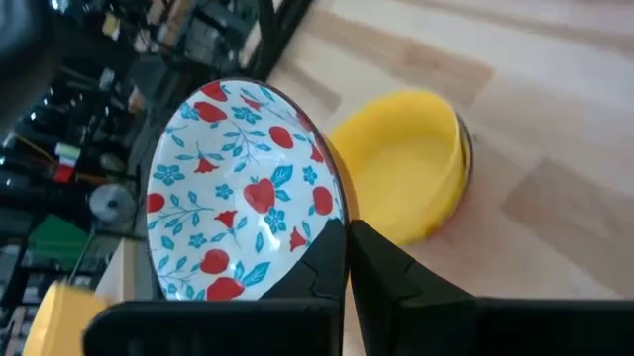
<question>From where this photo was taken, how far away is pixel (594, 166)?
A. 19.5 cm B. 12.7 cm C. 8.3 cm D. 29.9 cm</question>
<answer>A.</answer>
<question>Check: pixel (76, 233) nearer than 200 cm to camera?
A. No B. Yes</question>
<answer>A.</answer>
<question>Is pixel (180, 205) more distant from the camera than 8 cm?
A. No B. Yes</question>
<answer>B.</answer>
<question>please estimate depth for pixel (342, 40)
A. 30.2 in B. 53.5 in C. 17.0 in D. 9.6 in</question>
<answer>C.</answer>
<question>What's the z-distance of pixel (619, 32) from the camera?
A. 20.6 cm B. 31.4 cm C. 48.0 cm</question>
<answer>A.</answer>
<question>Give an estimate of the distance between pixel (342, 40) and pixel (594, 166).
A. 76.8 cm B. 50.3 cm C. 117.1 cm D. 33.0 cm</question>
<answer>D.</answer>
